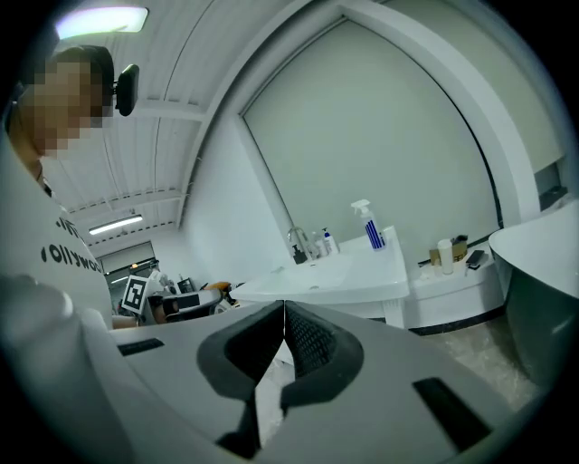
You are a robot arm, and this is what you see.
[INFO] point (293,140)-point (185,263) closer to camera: point (293,140)
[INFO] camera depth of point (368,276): 36 cm
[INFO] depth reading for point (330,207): 101 cm
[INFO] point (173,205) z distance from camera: 273 cm
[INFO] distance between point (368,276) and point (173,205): 395 cm
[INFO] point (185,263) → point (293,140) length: 413 cm
